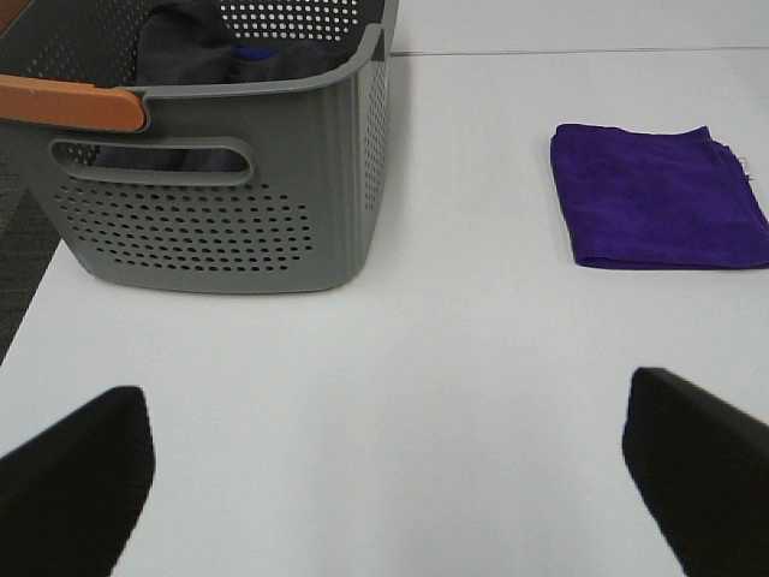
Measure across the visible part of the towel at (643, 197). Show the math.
Actual size ≈ 15.4 cm
Endpoints: (559, 197), (755, 197)
Size in pixels = 755 − 559 = 196 px
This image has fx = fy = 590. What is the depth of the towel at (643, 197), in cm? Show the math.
Distance = focal length × actual size / size in pixels = 590 × 15.4 / 196 = 46.4 cm
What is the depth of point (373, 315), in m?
0.412
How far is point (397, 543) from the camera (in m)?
0.318
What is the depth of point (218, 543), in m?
0.315
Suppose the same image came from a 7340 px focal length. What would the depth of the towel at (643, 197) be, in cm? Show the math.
Distance = focal length × actual size / size in pixels = 7340 × 15.4 / 196 = 576.7 cm
